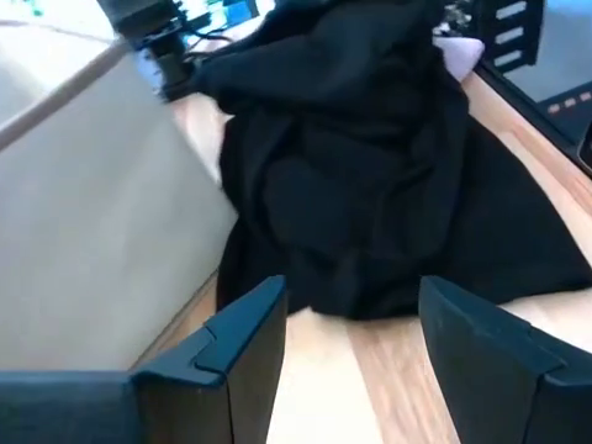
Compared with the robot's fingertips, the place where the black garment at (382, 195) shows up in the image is higher.
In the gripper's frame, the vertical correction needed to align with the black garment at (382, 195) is 3.0 cm down.
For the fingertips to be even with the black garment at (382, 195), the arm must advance 21.0 cm.
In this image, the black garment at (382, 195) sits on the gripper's right.
